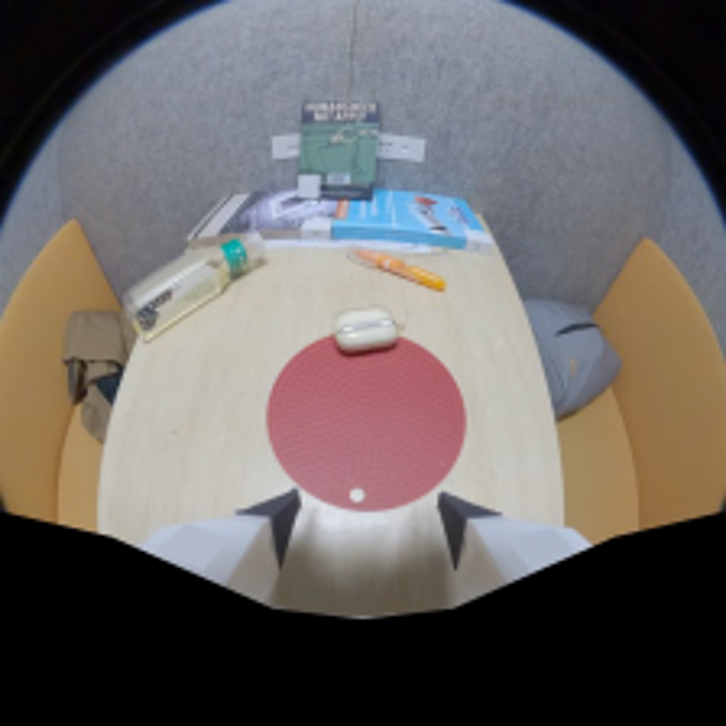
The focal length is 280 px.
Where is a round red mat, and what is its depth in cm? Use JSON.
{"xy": [367, 422], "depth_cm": 23.5}
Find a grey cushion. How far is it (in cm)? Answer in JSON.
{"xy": [572, 351], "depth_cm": 46.0}
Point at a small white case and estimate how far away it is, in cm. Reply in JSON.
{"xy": [364, 332], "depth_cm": 26.0}
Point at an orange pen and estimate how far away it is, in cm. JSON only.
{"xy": [400, 270], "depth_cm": 34.4}
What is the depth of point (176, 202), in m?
0.47
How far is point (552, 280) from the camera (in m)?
0.64
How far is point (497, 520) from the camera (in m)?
0.09
